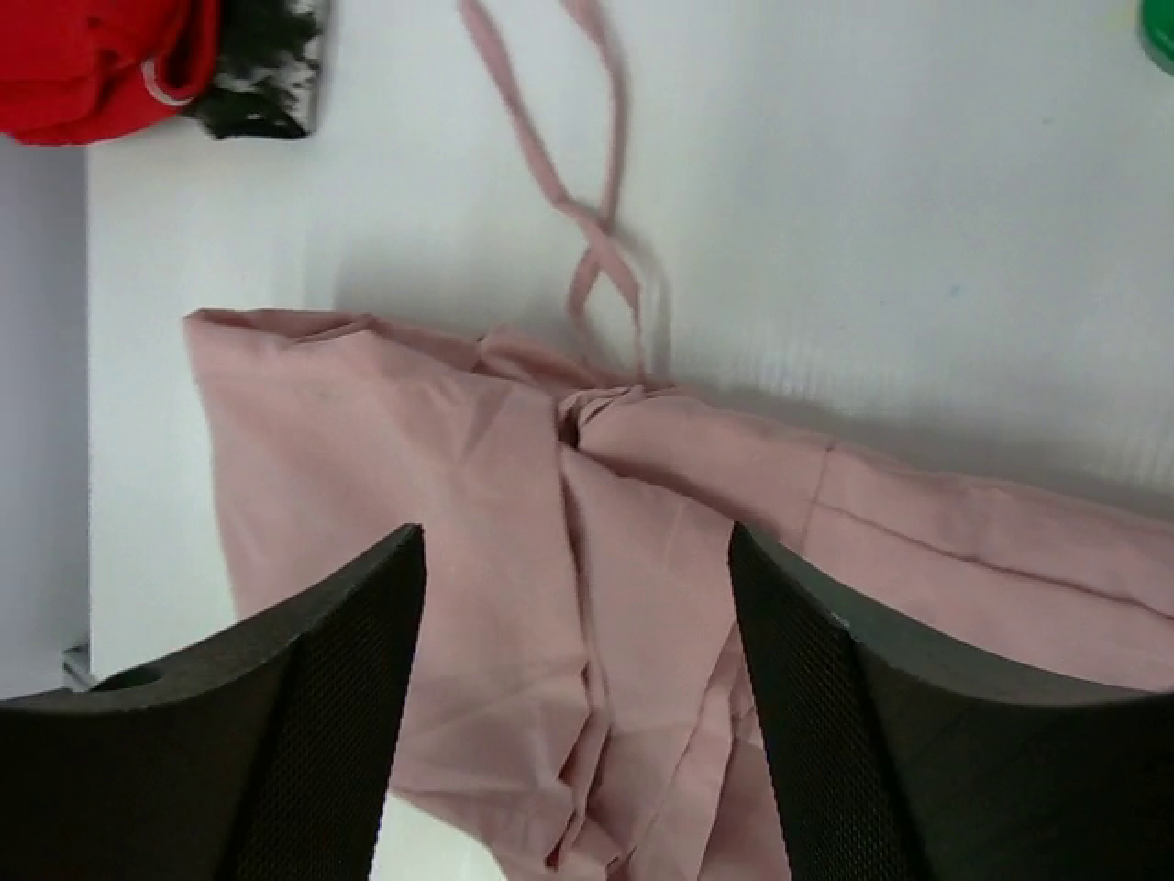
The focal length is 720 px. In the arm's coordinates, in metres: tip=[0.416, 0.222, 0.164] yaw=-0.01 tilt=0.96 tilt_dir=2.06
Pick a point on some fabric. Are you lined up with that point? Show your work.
Fabric: at (580, 733)
Going straight down, the gripper lands at: (766, 484)
Offset right in the picture ≈ -0.076 m
Offset up in the picture ≈ -0.108 m
Picture right, in the arm's axes = (cos(yaw), sin(yaw)) = (cos(-0.01), sin(-0.01)) = (1.000, -0.010)
Picture up, in the arm's axes = (-sin(yaw), cos(yaw)) = (0.010, 1.000)
Move = offset right · picture right + offset up · picture up = -0.076 · (1.000, -0.010) + (-0.108) · (0.010, 1.000) = (-0.077, -0.107) m
Target = tip + move = (0.416, 0.222) + (-0.077, -0.107) = (0.339, 0.115) m
Length of the move = √((-0.077)² + (-0.107)²) = 0.132 m
Lined up (within 0.02 m)? 0.132 ≥ 0.02, so no
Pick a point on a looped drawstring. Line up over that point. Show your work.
Looped drawstring: at (600, 257)
Going straight down, the gripper lands at: (766, 484)
Offset right in the picture ≈ -0.082 m
Offset up in the picture ≈ 0.089 m
Picture right, in the arm's axes = (cos(yaw), sin(yaw)) = (cos(-0.01), sin(-0.01)) = (1.000, -0.010)
Picture up, in the arm's axes = (-sin(yaw), cos(yaw)) = (0.010, 1.000)
Move = offset right · picture right + offset up · picture up = -0.082 · (1.000, -0.010) + 0.089 · (0.010, 1.000) = (-0.081, 0.090) m
Target = tip + move = (0.416, 0.222) + (-0.081, 0.090) = (0.335, 0.312) m
Length of the move = √((-0.081)² + 0.090²) = 0.121 m
Lined up before the move (within 0.02 m)? 0.121 ≥ 0.02, so no
